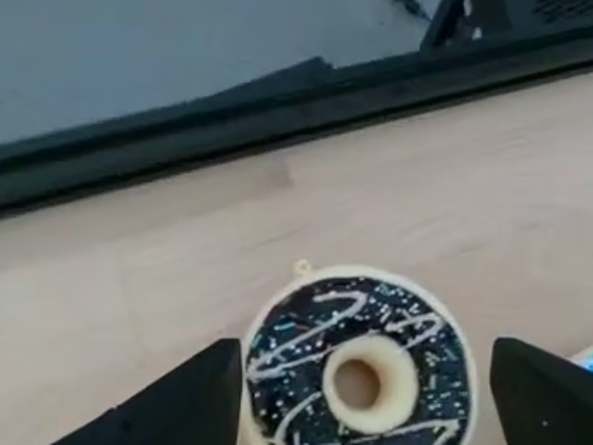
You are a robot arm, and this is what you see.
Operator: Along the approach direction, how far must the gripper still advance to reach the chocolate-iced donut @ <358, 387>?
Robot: 0.064 m
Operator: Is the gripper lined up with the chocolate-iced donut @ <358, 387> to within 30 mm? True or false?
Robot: false
